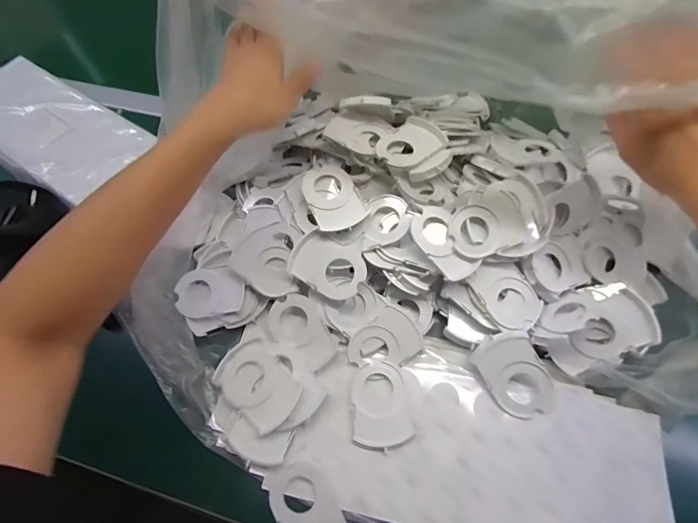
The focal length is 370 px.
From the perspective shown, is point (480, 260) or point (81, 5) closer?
point (480, 260)

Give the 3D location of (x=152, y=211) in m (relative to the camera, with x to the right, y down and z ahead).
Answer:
(-0.160, -0.041, 0.301)

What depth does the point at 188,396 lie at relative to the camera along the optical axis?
1.197ft

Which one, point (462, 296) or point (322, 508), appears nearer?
point (322, 508)

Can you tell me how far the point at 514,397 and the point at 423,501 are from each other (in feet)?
0.417

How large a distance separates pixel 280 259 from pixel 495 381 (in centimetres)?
25.2

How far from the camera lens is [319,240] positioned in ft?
1.280

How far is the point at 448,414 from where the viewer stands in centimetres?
35.8

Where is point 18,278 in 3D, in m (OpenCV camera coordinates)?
(-0.228, 0.012, 0.255)

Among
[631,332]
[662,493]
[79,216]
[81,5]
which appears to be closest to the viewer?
[79,216]

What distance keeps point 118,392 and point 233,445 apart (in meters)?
0.149

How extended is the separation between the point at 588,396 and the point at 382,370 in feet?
0.654

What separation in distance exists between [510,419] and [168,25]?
0.495 metres

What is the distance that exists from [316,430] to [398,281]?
169 mm

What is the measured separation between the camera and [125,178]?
276 millimetres

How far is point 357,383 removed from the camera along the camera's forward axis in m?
0.370

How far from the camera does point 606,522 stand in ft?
1.004

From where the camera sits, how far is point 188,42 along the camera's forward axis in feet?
1.252

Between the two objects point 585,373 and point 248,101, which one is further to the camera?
point 585,373

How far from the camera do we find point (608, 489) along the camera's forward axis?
320 mm

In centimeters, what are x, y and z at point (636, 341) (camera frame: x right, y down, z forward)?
(28.6, 8.0, 36.9)

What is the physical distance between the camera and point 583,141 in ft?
1.577

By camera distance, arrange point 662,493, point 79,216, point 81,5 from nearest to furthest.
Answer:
point 79,216 → point 662,493 → point 81,5
